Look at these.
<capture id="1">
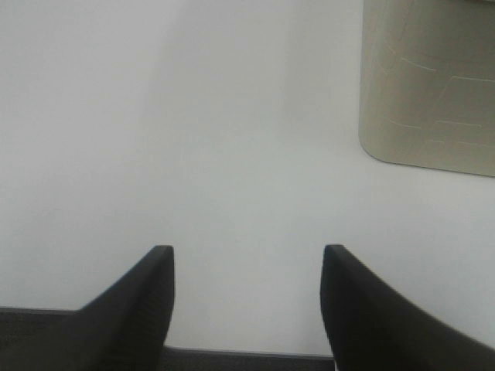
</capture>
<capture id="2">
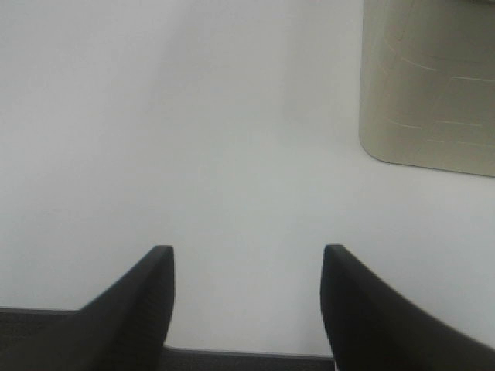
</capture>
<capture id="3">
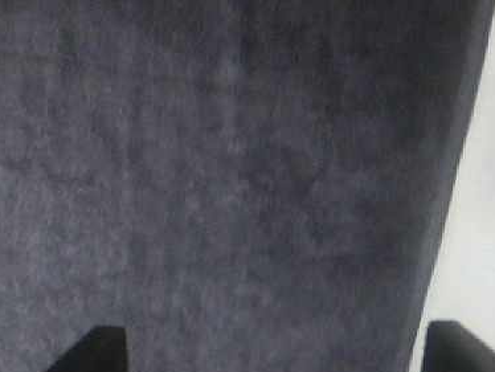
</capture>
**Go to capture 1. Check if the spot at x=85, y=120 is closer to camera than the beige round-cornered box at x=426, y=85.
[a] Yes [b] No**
b

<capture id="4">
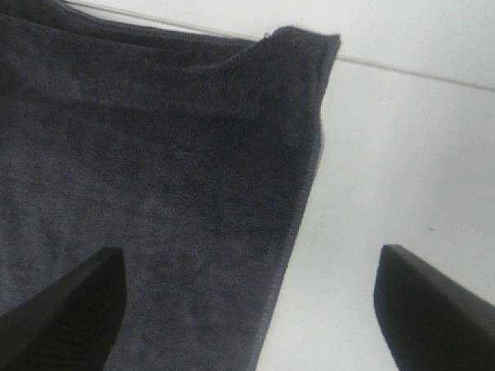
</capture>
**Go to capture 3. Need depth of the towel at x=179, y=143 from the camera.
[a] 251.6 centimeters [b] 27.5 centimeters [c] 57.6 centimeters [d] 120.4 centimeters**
b

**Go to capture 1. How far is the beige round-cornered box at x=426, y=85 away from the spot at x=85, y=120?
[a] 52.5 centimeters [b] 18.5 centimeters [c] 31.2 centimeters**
c

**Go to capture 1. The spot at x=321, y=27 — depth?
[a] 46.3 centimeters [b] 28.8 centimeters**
a

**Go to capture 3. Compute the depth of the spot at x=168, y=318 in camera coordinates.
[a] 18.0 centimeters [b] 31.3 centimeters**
b

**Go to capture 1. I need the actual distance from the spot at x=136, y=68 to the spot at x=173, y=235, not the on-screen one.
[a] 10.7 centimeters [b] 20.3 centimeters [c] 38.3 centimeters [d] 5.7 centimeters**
b

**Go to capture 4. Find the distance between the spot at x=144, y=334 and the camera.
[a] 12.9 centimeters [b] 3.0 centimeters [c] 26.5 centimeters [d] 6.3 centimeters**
c

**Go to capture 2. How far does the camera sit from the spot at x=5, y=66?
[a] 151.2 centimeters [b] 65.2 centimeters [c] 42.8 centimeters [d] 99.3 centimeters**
c

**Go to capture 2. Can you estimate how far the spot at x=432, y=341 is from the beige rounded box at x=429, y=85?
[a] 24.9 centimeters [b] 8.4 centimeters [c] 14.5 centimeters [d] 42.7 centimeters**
a

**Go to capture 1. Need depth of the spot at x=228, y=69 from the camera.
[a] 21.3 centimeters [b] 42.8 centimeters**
b

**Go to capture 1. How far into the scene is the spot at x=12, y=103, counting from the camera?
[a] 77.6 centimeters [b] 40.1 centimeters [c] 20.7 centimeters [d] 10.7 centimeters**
b

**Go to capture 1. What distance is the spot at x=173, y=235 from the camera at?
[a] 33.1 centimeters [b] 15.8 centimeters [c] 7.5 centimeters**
a

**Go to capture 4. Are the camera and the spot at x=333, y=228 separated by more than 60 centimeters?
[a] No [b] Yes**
a

